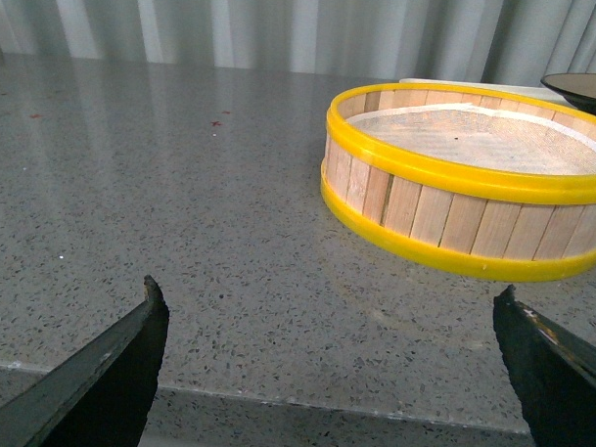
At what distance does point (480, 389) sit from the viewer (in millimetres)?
168

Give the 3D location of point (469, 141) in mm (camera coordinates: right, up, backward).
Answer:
(160, 77, -365)

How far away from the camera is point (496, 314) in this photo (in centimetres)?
10.0

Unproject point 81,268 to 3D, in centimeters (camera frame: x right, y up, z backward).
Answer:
(-12.5, -2.6, -22.3)

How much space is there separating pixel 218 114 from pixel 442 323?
1.294ft

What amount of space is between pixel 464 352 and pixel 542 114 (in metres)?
0.273

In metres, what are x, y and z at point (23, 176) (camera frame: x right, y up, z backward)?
(-0.229, 0.039, -0.320)

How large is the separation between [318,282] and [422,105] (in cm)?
25.4

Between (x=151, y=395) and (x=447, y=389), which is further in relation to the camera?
(x=447, y=389)

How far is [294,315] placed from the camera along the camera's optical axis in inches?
7.88

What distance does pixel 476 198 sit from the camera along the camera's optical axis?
8.35 inches

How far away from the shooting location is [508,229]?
0.714 feet

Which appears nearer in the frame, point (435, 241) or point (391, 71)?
point (435, 241)

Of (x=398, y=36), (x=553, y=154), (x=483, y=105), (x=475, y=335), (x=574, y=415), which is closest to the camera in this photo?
(x=574, y=415)

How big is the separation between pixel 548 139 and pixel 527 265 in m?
0.180

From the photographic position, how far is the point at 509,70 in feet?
2.384

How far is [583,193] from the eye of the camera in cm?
20.4

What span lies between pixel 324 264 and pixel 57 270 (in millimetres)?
155

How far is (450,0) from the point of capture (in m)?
0.689

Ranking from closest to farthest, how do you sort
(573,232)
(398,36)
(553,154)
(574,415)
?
(574,415) → (573,232) → (553,154) → (398,36)

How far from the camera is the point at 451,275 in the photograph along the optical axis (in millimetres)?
236

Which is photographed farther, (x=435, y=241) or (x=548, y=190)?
(x=435, y=241)

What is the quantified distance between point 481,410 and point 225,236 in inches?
6.79
